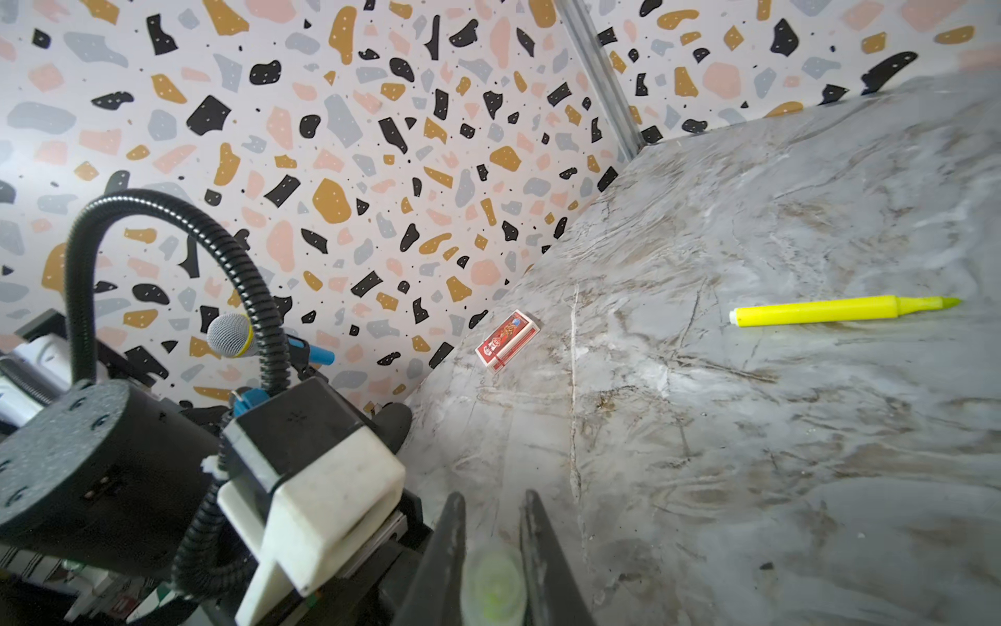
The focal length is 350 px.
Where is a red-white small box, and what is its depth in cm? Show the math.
Location: (505, 342)
Edges: (483, 363), (529, 318)
Span in pixels = √((529 − 483)² + (363 − 318)²) = 64 px
Real span ≈ 8.8 cm
Distance from the camera = focal length × real span / span in pixels = 350 × 8.8 / 64 = 48.1 cm
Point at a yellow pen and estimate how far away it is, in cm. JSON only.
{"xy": [884, 307], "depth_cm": 24.0}
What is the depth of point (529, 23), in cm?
63.7
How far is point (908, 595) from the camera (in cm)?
16.5
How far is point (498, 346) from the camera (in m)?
0.504
